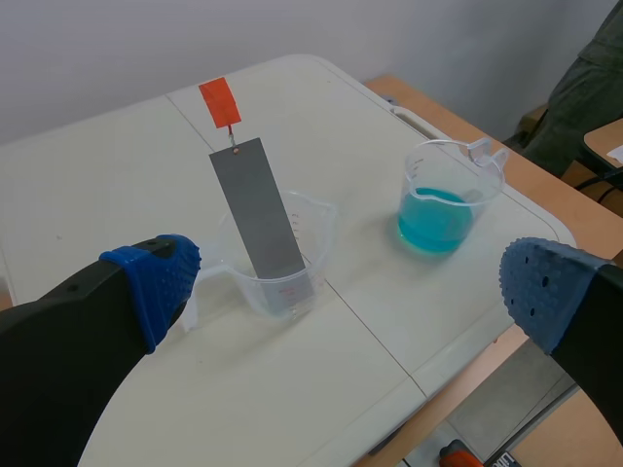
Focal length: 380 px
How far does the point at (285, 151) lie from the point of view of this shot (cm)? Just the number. 50.1
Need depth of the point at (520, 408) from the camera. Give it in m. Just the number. 1.002
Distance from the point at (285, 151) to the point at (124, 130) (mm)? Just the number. 224
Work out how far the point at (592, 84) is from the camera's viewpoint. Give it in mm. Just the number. 946
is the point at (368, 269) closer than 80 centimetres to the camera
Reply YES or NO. YES.
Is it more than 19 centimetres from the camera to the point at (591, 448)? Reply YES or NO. YES.
